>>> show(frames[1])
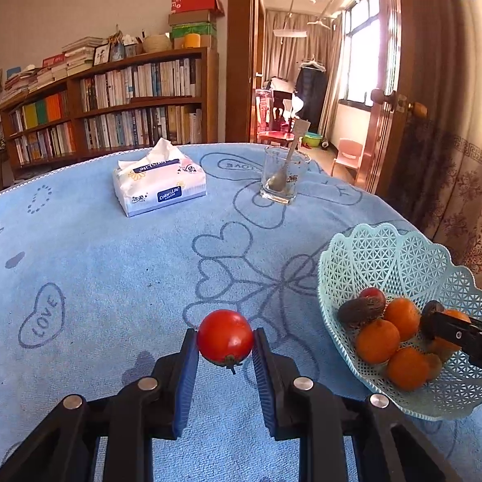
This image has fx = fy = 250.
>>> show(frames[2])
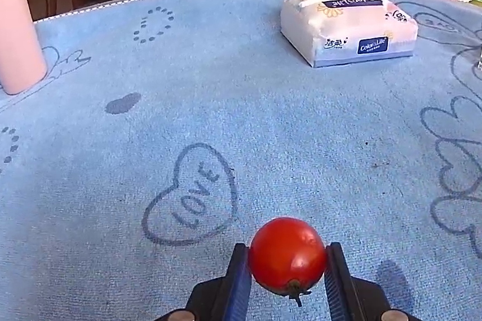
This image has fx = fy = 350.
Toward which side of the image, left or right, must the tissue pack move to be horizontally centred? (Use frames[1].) right
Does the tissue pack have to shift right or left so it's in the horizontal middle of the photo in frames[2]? left
